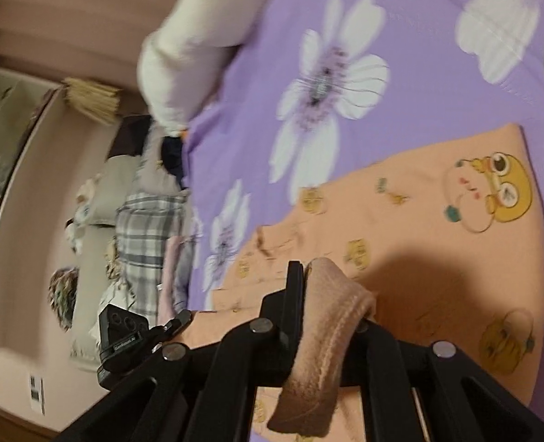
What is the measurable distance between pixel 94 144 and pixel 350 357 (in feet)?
6.511

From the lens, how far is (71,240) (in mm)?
1326

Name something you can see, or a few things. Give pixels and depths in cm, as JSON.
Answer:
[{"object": "ribbed hem", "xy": [329, 335], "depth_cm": 7.5}, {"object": "plaid cloth", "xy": [150, 230], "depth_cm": 103.4}, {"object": "bedspread", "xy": [420, 14], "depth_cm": 16.1}]

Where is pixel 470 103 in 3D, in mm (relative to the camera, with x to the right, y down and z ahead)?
(115, -68, 123)

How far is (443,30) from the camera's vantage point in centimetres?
14.0

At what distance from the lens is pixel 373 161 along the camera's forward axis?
0.649ft

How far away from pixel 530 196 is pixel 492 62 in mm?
86

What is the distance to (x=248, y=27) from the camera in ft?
1.338

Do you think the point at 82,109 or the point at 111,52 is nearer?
the point at 111,52

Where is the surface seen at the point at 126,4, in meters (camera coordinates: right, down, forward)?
(-0.778, -1.039, 0.944)

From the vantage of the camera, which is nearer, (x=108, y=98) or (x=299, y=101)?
(x=299, y=101)

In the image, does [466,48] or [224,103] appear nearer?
[466,48]

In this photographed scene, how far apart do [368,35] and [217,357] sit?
0.968 ft

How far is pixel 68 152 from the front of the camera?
1459 mm

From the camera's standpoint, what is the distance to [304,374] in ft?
0.221

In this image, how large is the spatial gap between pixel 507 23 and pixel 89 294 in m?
1.533

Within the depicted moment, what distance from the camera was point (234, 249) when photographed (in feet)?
1.484

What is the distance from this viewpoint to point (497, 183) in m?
0.103
